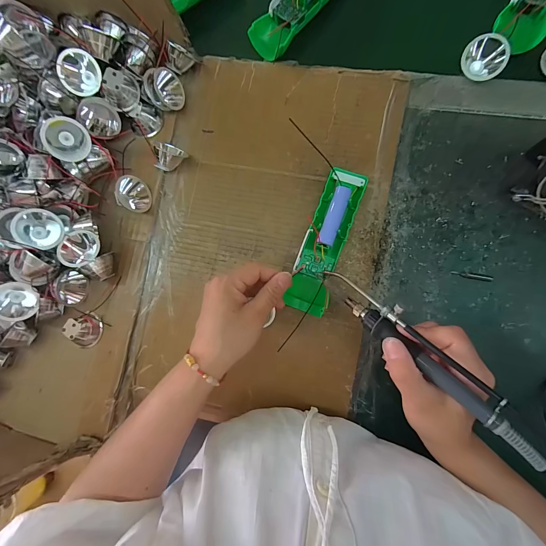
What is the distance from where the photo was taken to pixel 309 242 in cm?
31.6

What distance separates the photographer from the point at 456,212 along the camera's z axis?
0.312 metres

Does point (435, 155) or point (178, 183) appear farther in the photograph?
point (178, 183)

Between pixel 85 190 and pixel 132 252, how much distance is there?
0.281 feet

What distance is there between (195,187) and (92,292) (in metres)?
0.179

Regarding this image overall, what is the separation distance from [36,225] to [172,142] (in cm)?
17.7

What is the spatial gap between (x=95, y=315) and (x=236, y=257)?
18.1 centimetres

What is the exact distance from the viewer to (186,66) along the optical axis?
34.1 centimetres

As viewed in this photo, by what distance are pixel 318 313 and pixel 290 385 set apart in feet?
0.309

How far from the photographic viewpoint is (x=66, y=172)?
0.324 m

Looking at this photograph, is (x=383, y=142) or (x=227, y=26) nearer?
(x=383, y=142)

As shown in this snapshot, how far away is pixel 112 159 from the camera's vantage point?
1.122 ft

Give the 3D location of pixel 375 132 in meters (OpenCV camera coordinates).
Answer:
(0.114, -0.157, 0.321)

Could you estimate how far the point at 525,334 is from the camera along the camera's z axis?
0.971 ft

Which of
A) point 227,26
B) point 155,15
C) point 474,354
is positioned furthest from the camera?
point 227,26

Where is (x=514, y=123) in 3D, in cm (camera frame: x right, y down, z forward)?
(25.1, -15.5, 29.9)

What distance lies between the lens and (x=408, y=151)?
1.053 ft

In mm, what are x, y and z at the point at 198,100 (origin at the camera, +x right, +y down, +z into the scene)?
(-92, -212, 355)

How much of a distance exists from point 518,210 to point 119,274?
448 millimetres

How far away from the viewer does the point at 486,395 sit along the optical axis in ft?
0.657

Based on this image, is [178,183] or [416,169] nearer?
[416,169]

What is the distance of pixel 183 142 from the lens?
353mm

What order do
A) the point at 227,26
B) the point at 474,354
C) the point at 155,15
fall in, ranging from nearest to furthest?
the point at 474,354 → the point at 155,15 → the point at 227,26
